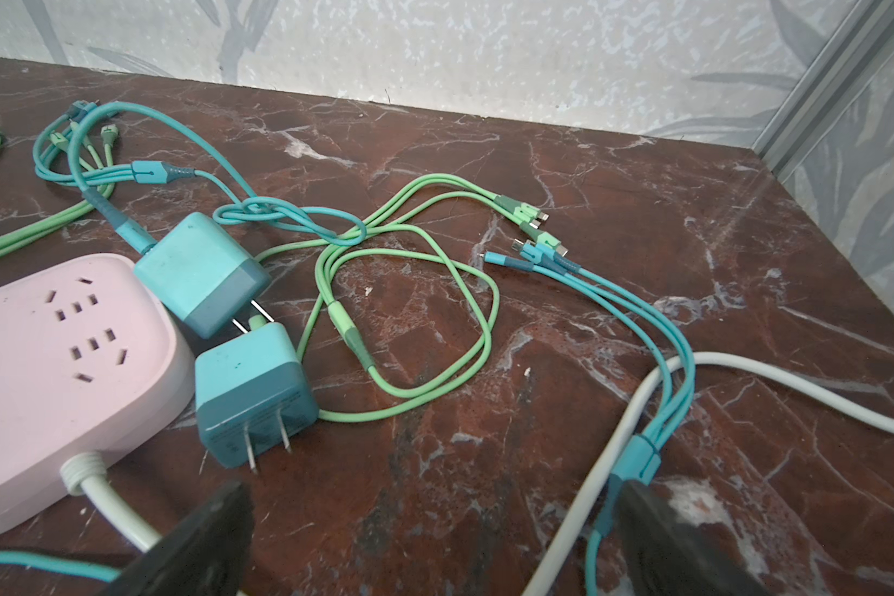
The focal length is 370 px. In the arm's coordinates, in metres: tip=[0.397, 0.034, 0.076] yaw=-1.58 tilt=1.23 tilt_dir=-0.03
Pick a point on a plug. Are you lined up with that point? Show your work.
Plug: pixel (256, 405)
Where the gripper would land if lowered straight down: (416, 552)
Offset right in the picture ≈ -0.063 m
Offset up in the picture ≈ 0.037 m
Picture right, in the arm's axes = (cos(yaw), sin(yaw)) = (cos(-1.58), sin(-1.58)) = (-0.009, -1.000)
Picture up, in the arm's axes = (-sin(yaw), cos(yaw)) = (1.000, -0.009)
Move = offset right × picture right + offset up × picture up = -0.063 × (-0.009, -1.000) + 0.037 × (1.000, -0.009) = (0.038, 0.063) m
Target = tip + move = (0.397, 0.034) + (0.038, 0.063) = (0.435, 0.097) m
Distance to move = √(0.038² + 0.063²) = 0.074 m
Lined up (within 0.02 m)? 0.074 ≥ 0.02, so no
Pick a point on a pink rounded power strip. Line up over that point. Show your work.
Pink rounded power strip: pixel (58, 364)
Where the gripper would land if lowered straight down: (416, 552)
Offset right in the picture ≈ -0.151 m
Offset up in the picture ≈ 0.055 m
Picture right, in the arm's axes = (cos(yaw), sin(yaw)) = (cos(-1.58), sin(-1.58)) = (-0.009, -1.000)
Picture up, in the arm's axes = (-sin(yaw), cos(yaw)) = (1.000, -0.009)
Move = offset right × picture right + offset up × picture up = -0.151 × (-0.009, -1.000) + 0.055 × (1.000, -0.009) = (0.056, 0.151) m
Target = tip + move = (0.397, 0.034) + (0.056, 0.151) = (0.453, 0.185) m
Distance to move = √(0.056² + 0.151²) = 0.161 m
Lined up already (within 0.02 m)? 0.161 ≥ 0.02, so no
